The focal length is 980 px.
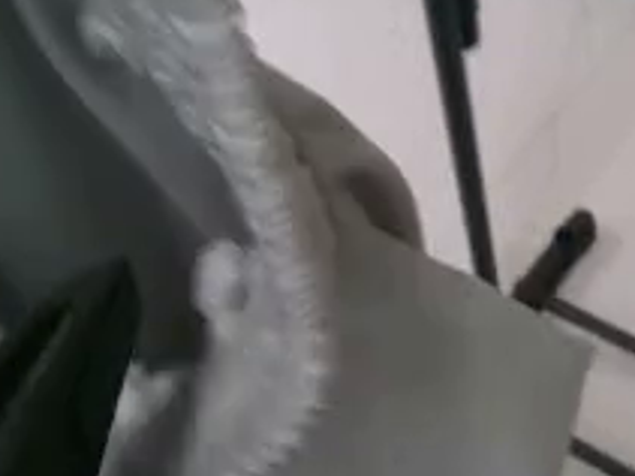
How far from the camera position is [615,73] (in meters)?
1.355

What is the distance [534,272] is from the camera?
1.149m

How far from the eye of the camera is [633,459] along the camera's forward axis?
101.0cm

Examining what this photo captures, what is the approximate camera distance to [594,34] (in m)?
1.407

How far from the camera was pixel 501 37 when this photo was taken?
56.92 inches

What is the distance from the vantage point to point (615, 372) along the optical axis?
1.079m

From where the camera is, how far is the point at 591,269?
117.2 cm

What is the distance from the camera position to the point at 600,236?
1197mm
